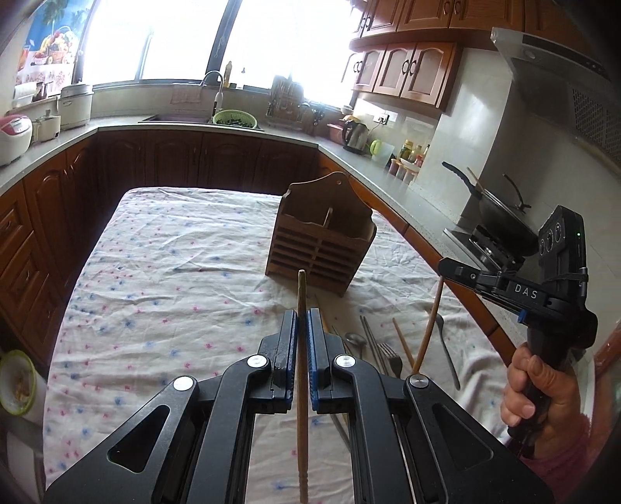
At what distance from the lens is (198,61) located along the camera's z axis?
4.478 ft

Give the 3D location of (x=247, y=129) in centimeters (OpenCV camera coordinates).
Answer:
(-30.8, -75.9, 129.1)

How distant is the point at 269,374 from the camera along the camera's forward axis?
0.074 m

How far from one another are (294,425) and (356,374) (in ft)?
0.674

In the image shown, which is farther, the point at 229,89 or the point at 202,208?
the point at 229,89

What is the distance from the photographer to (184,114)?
57.19 inches

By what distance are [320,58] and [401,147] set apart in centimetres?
115.3

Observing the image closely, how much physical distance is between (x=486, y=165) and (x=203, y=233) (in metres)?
1.035

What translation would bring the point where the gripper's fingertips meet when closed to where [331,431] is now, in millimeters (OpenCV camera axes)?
(37, 165, 84)

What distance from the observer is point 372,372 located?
72 millimetres

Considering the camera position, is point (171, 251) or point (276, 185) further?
point (276, 185)

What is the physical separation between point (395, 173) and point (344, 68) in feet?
3.815

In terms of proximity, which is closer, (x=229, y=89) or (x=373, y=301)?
(x=373, y=301)

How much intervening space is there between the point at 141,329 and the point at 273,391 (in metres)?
0.268

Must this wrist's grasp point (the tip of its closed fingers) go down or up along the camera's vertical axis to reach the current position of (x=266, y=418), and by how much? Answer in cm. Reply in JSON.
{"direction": "down", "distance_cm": 14.2}

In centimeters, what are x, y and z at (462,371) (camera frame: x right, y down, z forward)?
(29.0, 20.7, 31.3)

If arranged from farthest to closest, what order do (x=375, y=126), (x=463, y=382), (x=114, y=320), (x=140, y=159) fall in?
(x=375, y=126), (x=140, y=159), (x=463, y=382), (x=114, y=320)

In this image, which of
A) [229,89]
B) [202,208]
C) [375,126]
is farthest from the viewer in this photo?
[375,126]

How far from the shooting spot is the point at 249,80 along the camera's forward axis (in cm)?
158.7

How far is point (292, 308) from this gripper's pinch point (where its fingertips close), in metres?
0.228

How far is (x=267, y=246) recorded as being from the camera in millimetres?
466

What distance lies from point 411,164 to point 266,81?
1417 mm

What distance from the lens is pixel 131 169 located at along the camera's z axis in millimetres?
1134

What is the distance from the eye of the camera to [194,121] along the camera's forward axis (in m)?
1.351

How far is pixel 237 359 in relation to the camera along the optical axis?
0.262 meters

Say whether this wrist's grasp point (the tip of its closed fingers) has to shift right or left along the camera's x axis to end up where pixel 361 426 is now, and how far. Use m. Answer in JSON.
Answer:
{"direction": "right", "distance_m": 0.017}

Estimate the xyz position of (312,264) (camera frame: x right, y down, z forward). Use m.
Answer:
(0.022, 0.016, 0.379)
